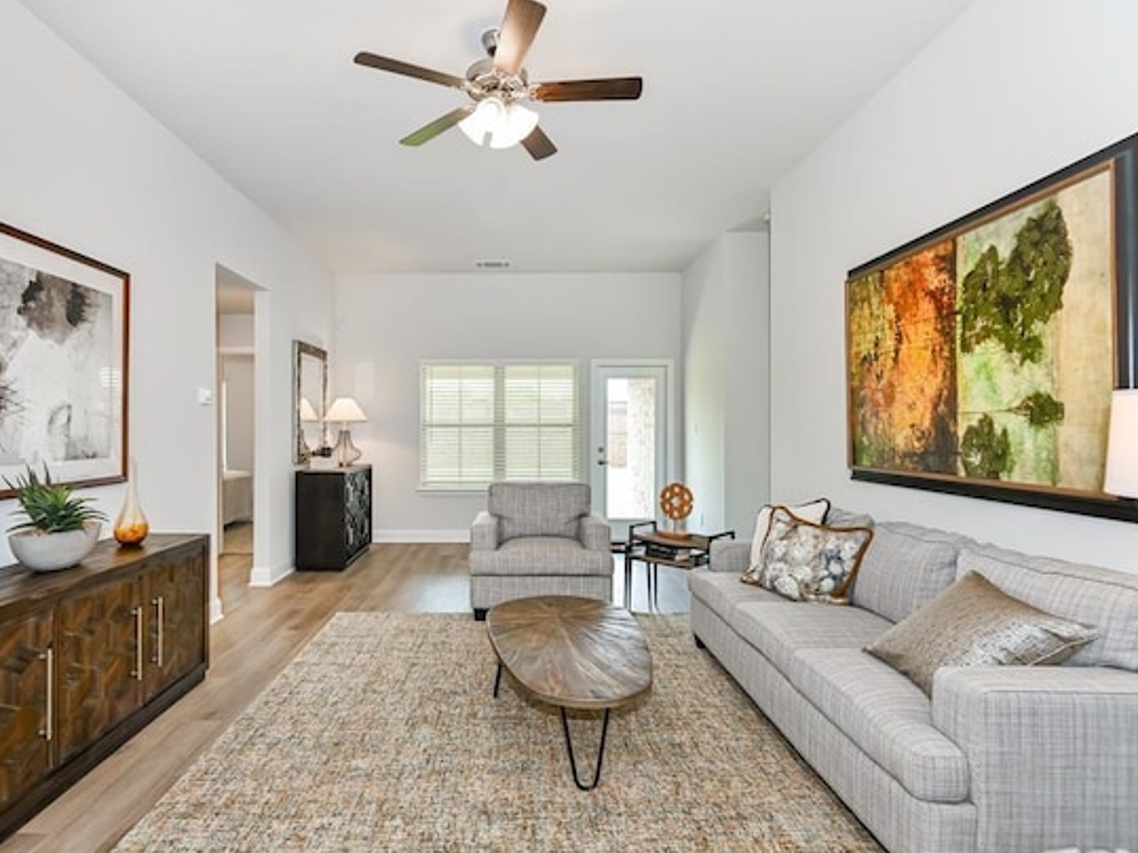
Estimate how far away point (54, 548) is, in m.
2.38
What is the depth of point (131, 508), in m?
2.91
